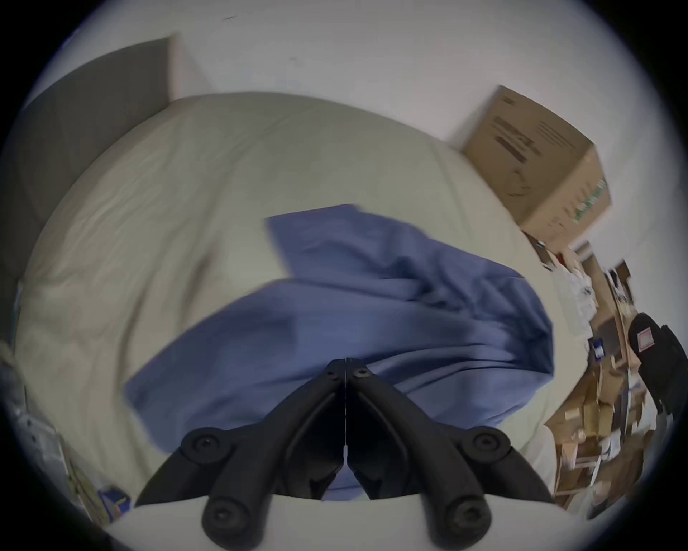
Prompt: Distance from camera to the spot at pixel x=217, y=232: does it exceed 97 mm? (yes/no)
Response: Yes.

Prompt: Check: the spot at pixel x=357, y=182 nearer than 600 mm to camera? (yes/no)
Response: Yes.

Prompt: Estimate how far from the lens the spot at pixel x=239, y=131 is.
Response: 334 mm.

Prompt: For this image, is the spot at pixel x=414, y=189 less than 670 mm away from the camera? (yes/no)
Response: Yes.

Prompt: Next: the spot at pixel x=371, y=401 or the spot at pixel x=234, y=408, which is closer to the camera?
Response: The spot at pixel x=371, y=401.

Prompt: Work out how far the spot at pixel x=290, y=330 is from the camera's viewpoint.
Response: 177 mm.

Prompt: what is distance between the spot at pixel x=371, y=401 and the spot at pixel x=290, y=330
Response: 122 mm.

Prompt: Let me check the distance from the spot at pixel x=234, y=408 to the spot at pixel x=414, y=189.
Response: 455 mm.

